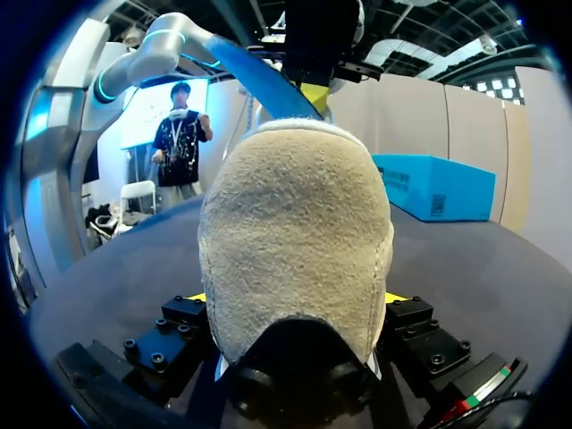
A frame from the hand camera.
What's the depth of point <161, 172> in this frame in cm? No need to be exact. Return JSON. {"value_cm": 123}
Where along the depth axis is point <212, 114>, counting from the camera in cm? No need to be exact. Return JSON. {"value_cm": 168}
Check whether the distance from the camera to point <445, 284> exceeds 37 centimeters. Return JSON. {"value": false}
